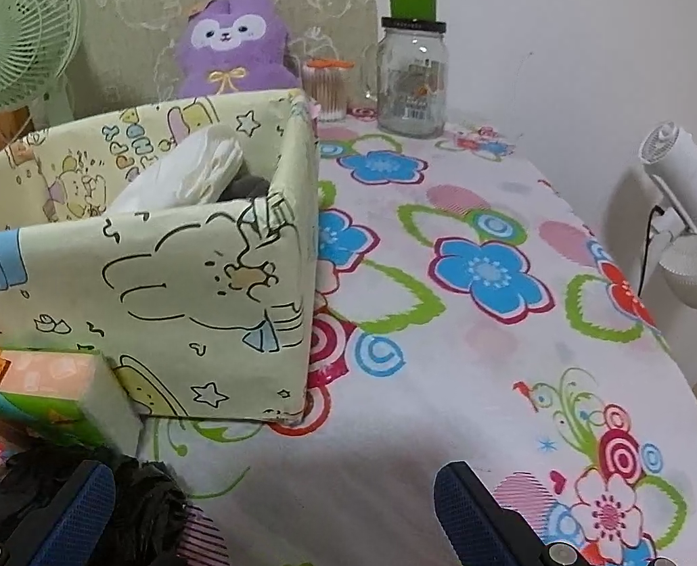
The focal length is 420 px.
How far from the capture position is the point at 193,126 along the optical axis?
0.721ft

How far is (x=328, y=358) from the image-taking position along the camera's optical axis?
19.1 centimetres

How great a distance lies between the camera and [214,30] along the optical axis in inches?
16.51

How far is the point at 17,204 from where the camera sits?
0.661ft

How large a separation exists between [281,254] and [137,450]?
0.108m

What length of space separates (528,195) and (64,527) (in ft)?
1.291

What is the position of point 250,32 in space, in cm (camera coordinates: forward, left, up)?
(42.2, 10.0, 30.4)

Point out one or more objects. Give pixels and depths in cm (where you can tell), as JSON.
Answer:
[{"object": "glass jar", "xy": [413, 84]}, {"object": "box", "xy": [169, 293], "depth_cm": 11.3}, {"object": "bag", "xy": [135, 510], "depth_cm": 10.3}, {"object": "green desk fan", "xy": [0, 57], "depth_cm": 27.4}, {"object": "purple plush", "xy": [237, 50], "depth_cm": 41.5}]

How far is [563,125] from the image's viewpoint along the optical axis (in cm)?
57.9

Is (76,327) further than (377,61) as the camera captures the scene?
No

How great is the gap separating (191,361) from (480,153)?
1.319 feet

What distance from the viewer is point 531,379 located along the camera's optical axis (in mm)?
186

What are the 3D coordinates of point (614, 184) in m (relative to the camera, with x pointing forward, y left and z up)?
(0.632, -0.486, 0.194)

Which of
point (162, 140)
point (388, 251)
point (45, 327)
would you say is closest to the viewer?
point (45, 327)

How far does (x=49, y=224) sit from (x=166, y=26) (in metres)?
0.543

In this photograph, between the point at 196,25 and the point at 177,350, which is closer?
the point at 177,350

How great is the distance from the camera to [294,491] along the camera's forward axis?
0.138m

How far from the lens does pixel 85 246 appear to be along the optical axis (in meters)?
0.098
